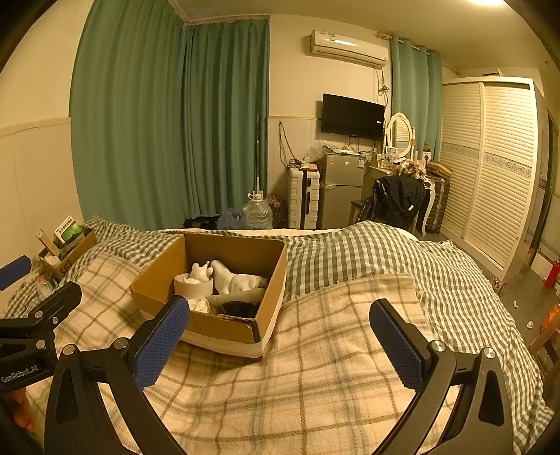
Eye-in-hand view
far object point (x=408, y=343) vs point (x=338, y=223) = point (x=338, y=223)
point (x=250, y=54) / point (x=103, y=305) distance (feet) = 8.2
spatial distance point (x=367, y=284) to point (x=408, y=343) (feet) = 1.0
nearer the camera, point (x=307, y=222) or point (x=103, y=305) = point (x=103, y=305)
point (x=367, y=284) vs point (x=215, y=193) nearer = point (x=367, y=284)
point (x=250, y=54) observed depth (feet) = 5.8
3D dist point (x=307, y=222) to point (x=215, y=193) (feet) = 3.6
